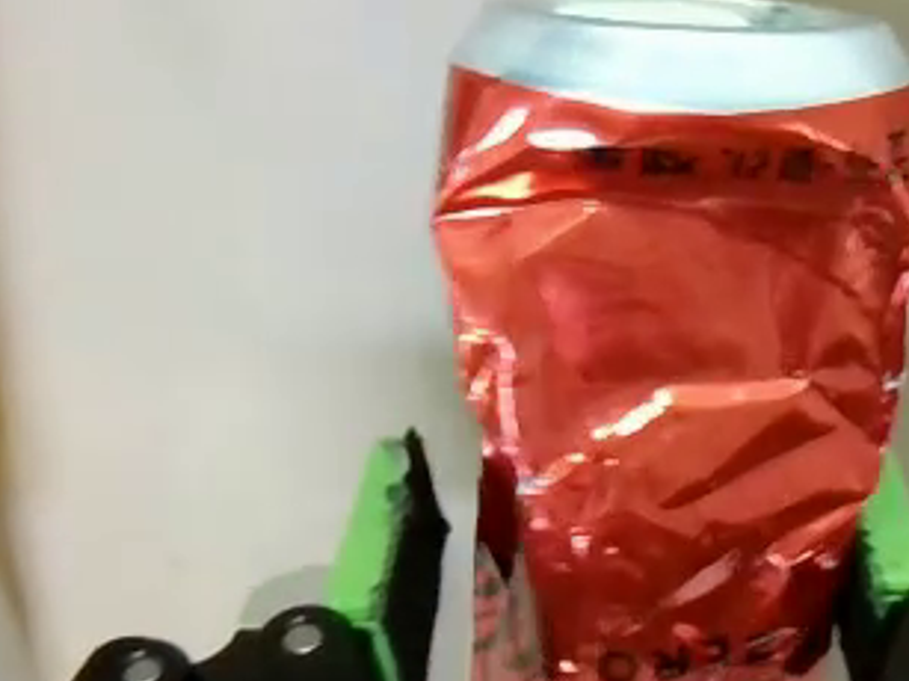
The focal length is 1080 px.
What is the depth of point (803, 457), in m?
0.113
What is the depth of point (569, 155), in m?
0.104
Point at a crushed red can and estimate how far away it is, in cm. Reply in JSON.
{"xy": [685, 217], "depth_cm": 10.5}
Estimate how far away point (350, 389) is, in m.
0.175
